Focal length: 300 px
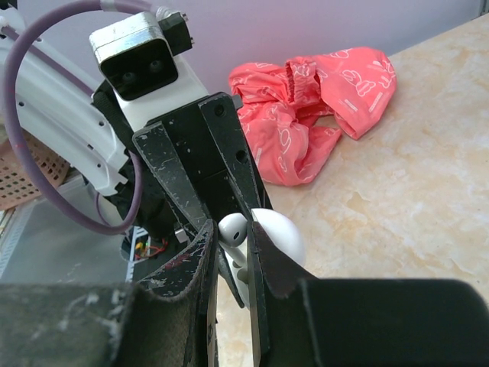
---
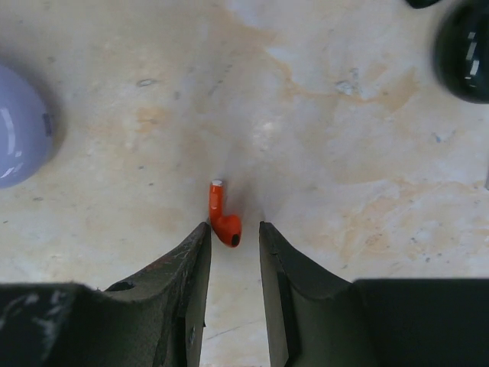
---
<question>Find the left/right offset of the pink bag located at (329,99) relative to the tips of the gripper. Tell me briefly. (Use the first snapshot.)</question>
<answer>About 14.8 centimetres to the right.</answer>
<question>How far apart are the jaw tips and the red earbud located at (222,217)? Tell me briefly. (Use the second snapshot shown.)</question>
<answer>Distance is 0.8 centimetres.</answer>
